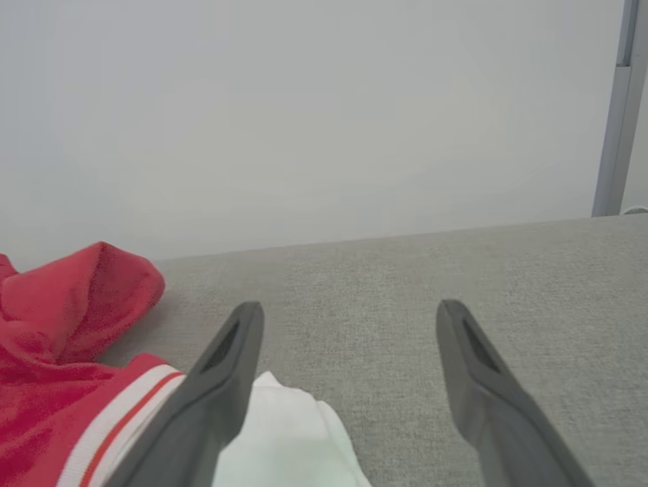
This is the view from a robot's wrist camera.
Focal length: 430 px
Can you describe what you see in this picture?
Two dark gripper fingers reach over a grey surface with red and white fabric lying on the left, in front of a plain pale wall with a grey post at the right.
how far is it the thin grey post located at (621, 101) to the surface at (401, 275)
(in millimetres)
Roughly 404 millimetres in a straight line.
For the thin grey post located at (621, 101) and the surface at (328, 311), whose distance to the camera is larger?
the thin grey post located at (621, 101)
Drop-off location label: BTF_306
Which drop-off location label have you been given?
The drop-off location label is BTF_306.
Which one is less deep in the scene, the surface at (294, 33) or the surface at (431, 276)?
Going with the surface at (431, 276).
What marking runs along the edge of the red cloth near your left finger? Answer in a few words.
White and red stripes
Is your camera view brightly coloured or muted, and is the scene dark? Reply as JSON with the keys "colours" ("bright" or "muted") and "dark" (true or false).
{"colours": "muted", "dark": false}
depth of the surface at (605, 14)
(in millimetres)
That's 426 millimetres.
